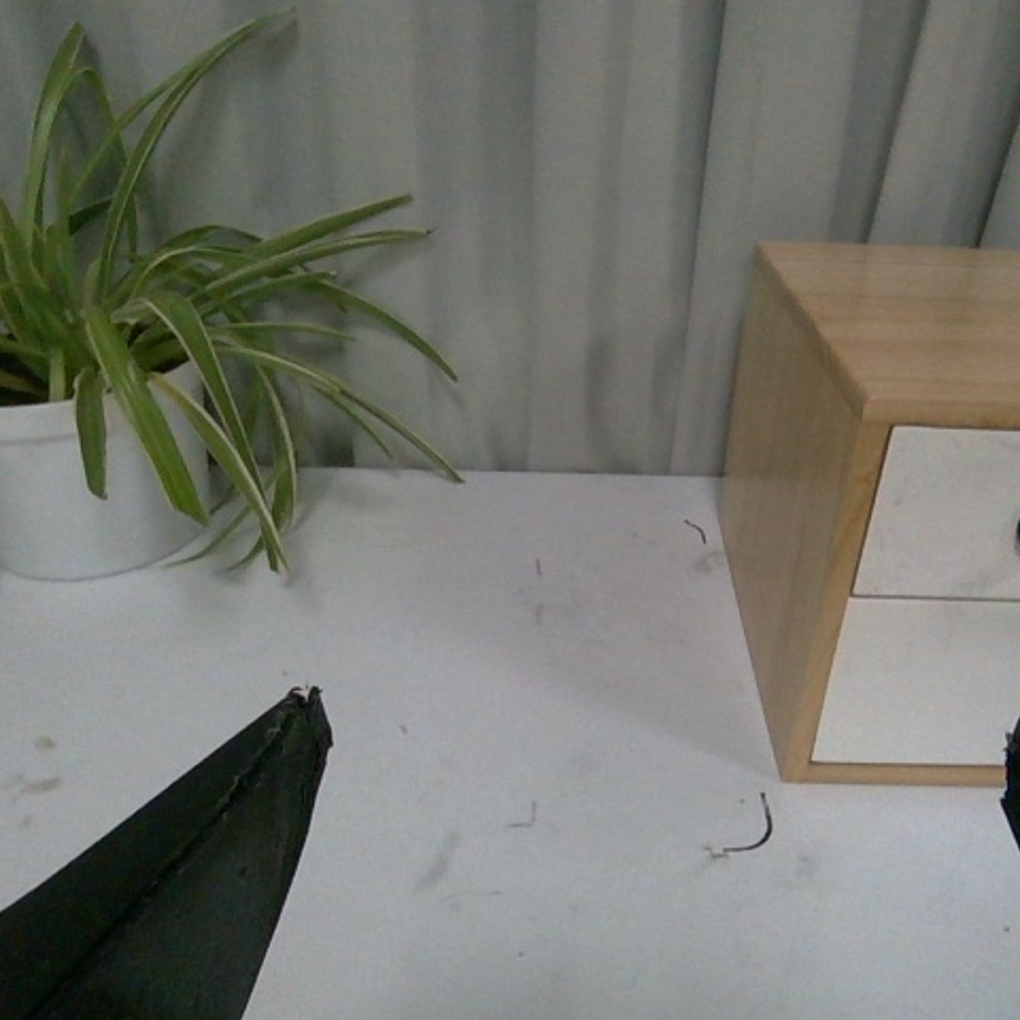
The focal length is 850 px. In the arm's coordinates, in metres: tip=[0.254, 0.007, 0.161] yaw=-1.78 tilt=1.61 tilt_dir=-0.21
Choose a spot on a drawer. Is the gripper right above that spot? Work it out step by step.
Drawer: pixel (961, 513)
Spot straight below the gripper: below the picture
Error right in the picture ≈ 0.148 m
Error up in the picture ≈ 0.219 m
Picture right, in the arm's axes = (cos(yaw), sin(yaw)) = (cos(-1.78), sin(-1.78)) = (-0.208, -0.978)
Picture up, in the arm's axes = (-sin(yaw), cos(yaw)) = (0.978, -0.208)
Move = error right × picture right + error up × picture up = 0.148 × (-0.208, -0.978) + 0.219 × (0.978, -0.208) = (0.183, -0.190) m
New position = tip + move = (0.254, 0.007) + (0.183, -0.190) = (0.437, -0.183) m
Distance to move = √(0.183² + (-0.190)²) = 0.264 m
Lined up (within 0.02 m)? 0.264 ≥ 0.02, so no
